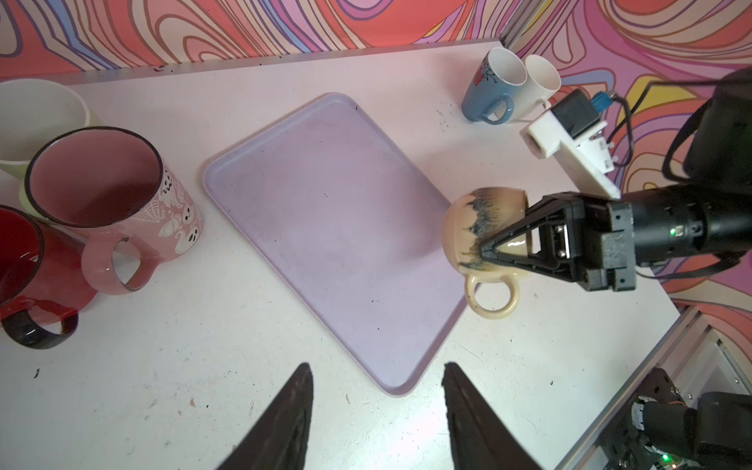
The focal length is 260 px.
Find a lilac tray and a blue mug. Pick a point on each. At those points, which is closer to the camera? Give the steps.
Lilac tray: at (319, 190), depth ≈ 39.0 cm
Blue mug: at (481, 105), depth ≈ 49.4 cm
Compare the depths: 39.0 < 49.4
Closer: lilac tray
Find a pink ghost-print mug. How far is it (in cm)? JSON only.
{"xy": [100, 183], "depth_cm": 25.4}
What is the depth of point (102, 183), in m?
0.256
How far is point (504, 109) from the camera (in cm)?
51.2
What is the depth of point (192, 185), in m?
0.343
